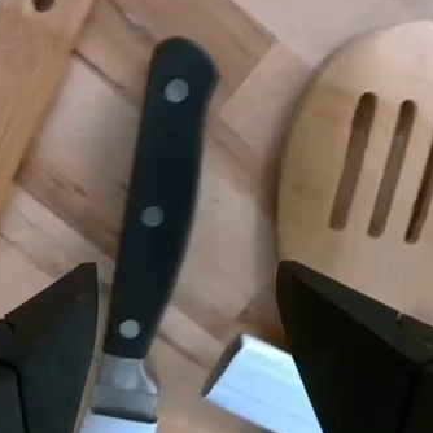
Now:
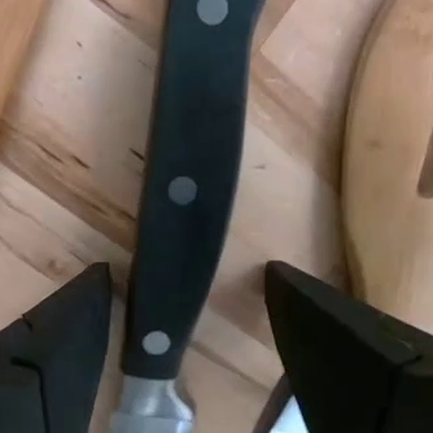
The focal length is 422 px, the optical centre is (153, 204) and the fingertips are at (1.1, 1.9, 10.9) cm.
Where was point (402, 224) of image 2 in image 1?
[320, 249]
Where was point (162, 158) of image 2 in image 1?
[139, 192]
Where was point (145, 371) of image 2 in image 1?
[121, 351]
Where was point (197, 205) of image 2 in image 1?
[163, 228]
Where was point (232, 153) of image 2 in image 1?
[190, 192]
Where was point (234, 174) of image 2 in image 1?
[191, 207]
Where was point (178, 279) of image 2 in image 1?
[145, 280]
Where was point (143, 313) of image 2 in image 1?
[120, 306]
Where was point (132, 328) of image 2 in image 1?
[112, 317]
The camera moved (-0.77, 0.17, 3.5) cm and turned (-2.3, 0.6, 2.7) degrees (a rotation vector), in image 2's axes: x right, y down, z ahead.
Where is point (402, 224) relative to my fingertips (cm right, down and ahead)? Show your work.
Same point in image 1: (320, 249)
Lens distortion: small
With the camera's turn undone = (320, 249) rotated by (2.3, -0.6, -2.7) degrees = (316, 224)
Parallax in x = 316 - 402 = -86 px
Pixels from centre = 316 - 153 = 163 px
Depth = (focal length * move right - pixels from centre * move ahead) / parallax = (422 * (-0.77) - 163 * 3.5) / (-86) = (-324.94 - 570.5) / (-86) = -895.44 / (-86) = 10.4 cm
Right of the camera = (x - centre x) * depth / focal length = (402 - 153) * 10.4 / 422 = 6.1 cm
Down from the camera = (y - centre y) * depth / focal length = (224 - 204) * 10.4 / 422 = 0.5 cm
From the fingertips = (right, down, depth) - fingertips = (6.1, 0.5, 10.4) - (1.1, 1.9, 10.9) = (5.0, -1.4, -0.5) cm
Between the fingers? no
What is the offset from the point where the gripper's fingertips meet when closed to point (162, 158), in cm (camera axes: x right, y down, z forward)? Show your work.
Same point in image 1: (139, 192)
Lens distortion: small
With the camera's turn undone = (139, 192) rotated by (2.3, -0.6, -2.7) degrees = (134, 176)
Parallax in x = 134 - 162 = -28 px
Pixels from centre = 134 - 153 = -19 px
Depth = (focal length * move right - pixels from centre * move ahead) / parallax = (422 * (-0.77) - (-19) * 3.5) / (-28) = (-324.94 - (-66.5)) / (-28) = -258.44 / (-28) = 9.2 cm
Right of the camera = (x - centre x) * depth / focal length = (162 - 153) * 9.2 / 422 = 0.2 cm
Down from the camera = (y - centre y) * depth / focal length = (158 - 204) * 9.2 / 422 = -1.0 cm
From the fingertips = (right, down, depth) - fingertips = (0.2, -1.0, 9.2) - (1.1, 1.9, 10.9) = (-0.9, -2.9, -1.7) cm
Between the fingers? no
